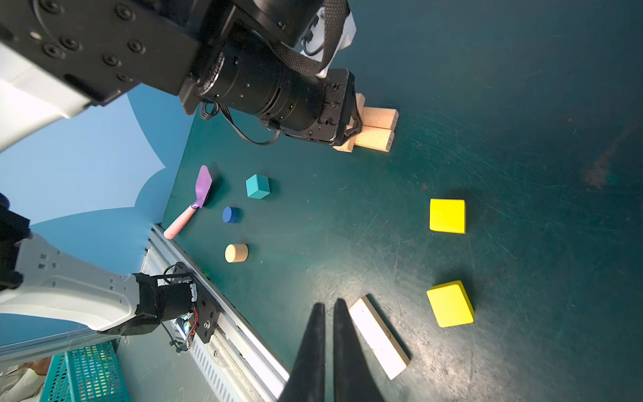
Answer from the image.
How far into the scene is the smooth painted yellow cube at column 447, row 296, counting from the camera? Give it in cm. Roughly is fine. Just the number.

21

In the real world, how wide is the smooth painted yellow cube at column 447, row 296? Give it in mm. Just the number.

32

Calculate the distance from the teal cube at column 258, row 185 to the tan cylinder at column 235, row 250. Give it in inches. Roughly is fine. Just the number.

5

